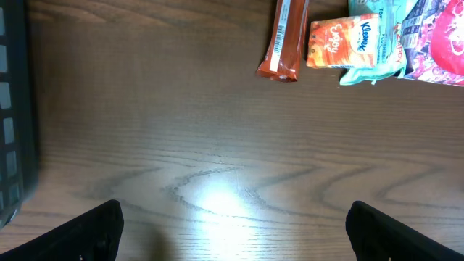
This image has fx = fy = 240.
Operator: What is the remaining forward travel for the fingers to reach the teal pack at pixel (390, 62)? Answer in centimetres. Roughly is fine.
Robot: 20 cm
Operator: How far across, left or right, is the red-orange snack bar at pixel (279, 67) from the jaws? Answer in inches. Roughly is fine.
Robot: 2 in to the right
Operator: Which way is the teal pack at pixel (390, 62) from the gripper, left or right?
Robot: right
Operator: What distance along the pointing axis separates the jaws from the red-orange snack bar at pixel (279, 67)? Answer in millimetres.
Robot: 218 mm
